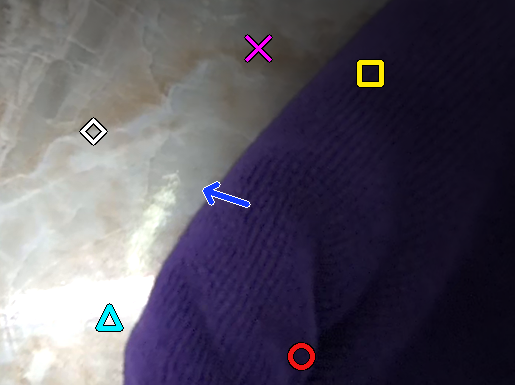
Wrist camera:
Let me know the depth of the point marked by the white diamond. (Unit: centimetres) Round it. The distance between the lens and the point marked by the white diamond is 11 centimeters.
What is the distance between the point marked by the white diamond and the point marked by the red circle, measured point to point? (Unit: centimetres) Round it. The distance from the point marked by the white diamond to the point marked by the red circle is 6 centimeters.
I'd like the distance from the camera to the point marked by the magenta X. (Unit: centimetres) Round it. The camera is separated from the point marked by the magenta X by 10 centimeters.
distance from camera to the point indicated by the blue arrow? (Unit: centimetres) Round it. The distance from the camera to the point indicated by the blue arrow is 11 centimeters.
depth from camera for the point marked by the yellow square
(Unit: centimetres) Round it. Along the camera's viewing axis, the point marked by the yellow square is 9 centimeters out.
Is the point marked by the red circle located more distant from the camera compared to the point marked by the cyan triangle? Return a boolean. False
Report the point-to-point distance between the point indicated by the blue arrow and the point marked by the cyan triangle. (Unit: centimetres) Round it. Taking depth into account, the point indicated by the blue arrow and the point marked by the cyan triangle are 4 centimeters apart.
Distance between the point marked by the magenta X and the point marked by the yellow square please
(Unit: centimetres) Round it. The vector from the point marked by the magenta X to the point marked by the yellow square has a length of 2 centimeters.
